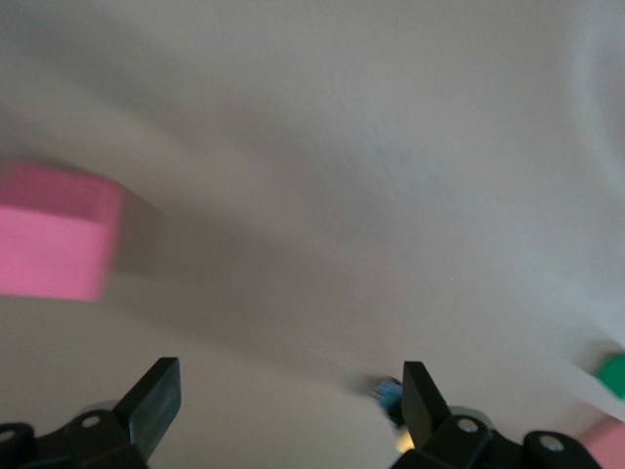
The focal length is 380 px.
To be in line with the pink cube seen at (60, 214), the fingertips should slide 13.5 centimeters left.
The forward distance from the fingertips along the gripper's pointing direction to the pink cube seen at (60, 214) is 5.5 centimeters.
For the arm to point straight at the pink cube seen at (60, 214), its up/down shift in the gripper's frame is 7.1 centimeters up.
